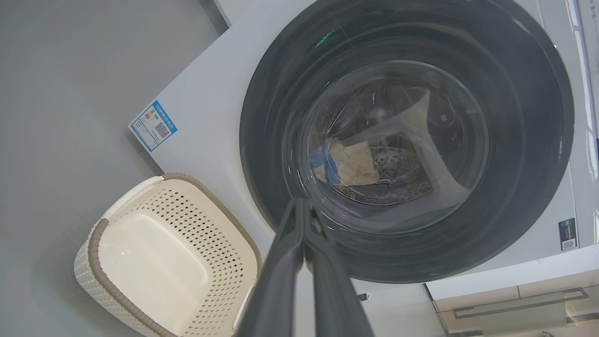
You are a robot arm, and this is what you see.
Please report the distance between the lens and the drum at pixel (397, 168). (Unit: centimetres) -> Roughly 35.4cm.
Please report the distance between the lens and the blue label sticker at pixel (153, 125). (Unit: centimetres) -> Roughly 37.9cm.
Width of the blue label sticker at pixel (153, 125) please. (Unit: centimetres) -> Roughly 5.6cm.
